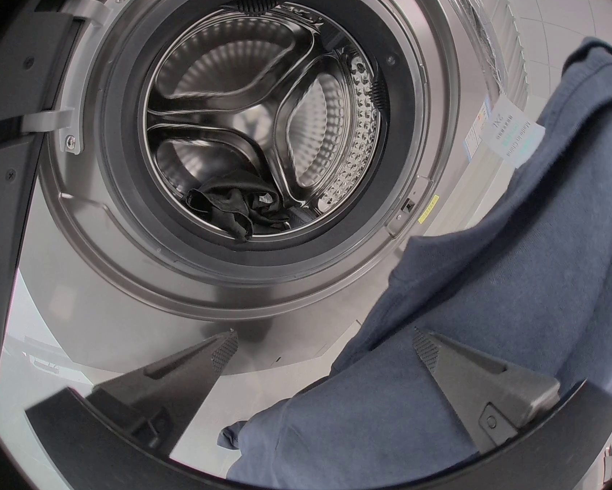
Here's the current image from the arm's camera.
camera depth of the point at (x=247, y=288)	8.8 inches
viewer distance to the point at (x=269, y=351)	13.2 inches
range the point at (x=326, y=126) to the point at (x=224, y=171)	10.9 inches
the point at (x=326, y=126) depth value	16.9 inches
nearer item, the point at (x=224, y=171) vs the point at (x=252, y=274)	The point at (x=252, y=274)
